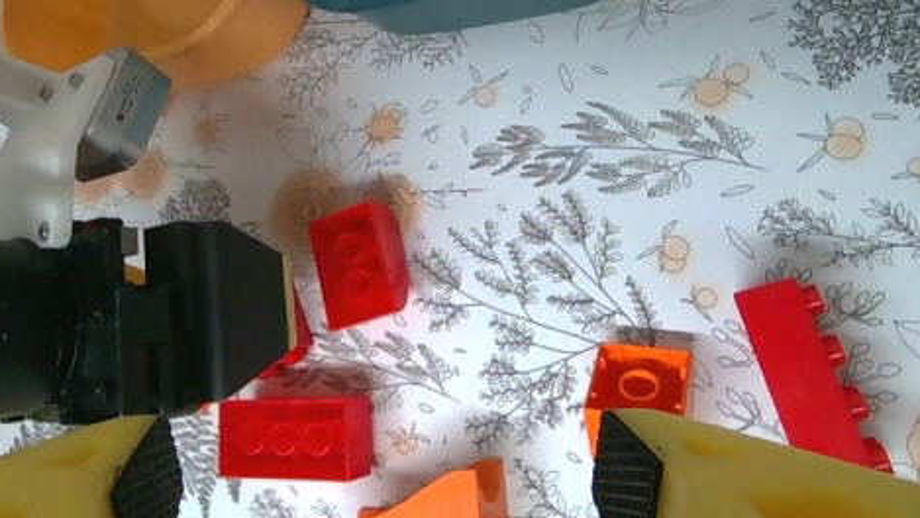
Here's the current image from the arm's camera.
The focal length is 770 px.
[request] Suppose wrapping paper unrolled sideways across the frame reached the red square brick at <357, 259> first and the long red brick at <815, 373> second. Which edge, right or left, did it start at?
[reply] left
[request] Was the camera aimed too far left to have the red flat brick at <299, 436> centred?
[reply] no
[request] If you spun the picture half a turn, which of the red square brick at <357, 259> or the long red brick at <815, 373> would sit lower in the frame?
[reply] the red square brick
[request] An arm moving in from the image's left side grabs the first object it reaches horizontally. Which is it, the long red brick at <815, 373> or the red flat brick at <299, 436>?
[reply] the red flat brick
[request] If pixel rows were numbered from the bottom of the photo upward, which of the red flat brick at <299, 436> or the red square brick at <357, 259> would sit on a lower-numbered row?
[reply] the red flat brick
